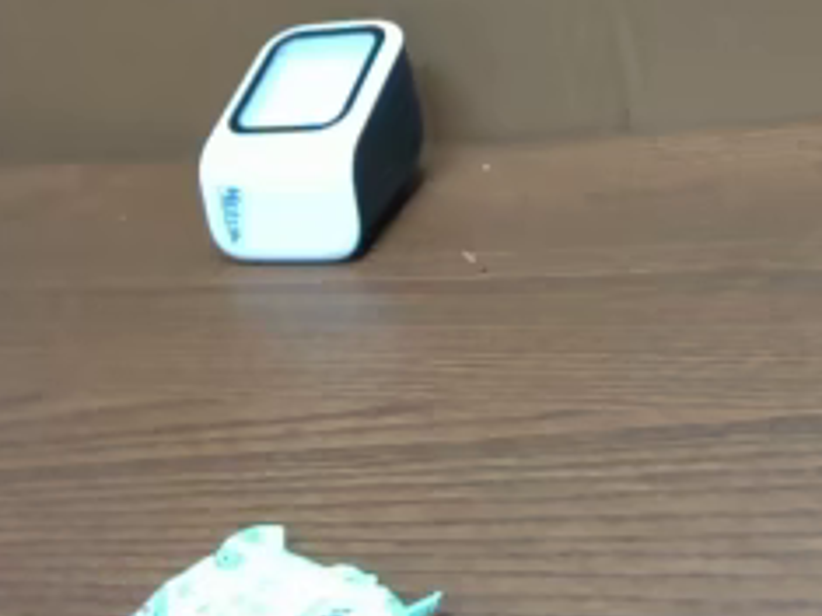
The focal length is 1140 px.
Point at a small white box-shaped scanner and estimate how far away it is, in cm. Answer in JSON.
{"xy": [309, 173], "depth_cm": 56.2}
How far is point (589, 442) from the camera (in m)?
0.411
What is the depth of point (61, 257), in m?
0.652
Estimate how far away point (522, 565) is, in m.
0.362
